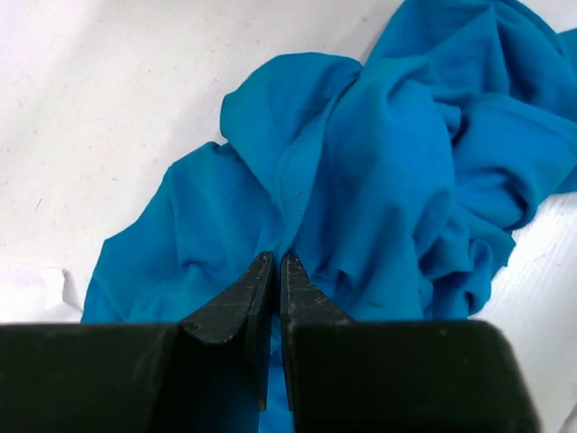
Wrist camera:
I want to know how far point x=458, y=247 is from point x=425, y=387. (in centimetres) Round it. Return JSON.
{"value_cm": 15}
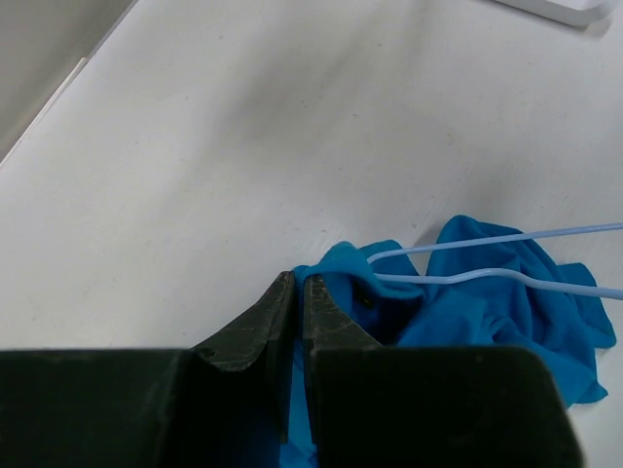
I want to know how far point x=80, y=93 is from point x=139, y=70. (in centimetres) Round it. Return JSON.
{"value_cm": 8}
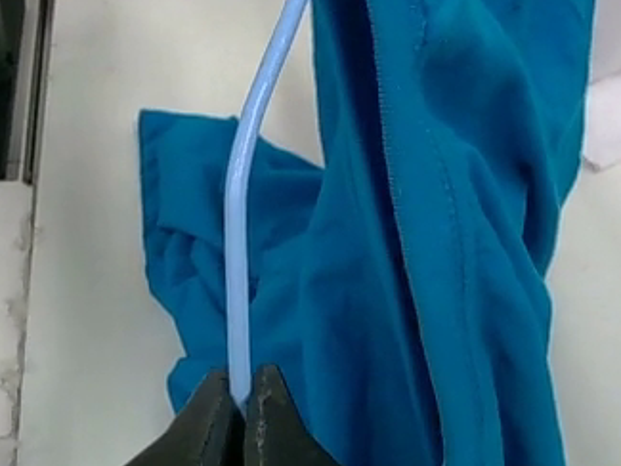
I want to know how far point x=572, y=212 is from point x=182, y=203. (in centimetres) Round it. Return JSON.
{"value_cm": 25}
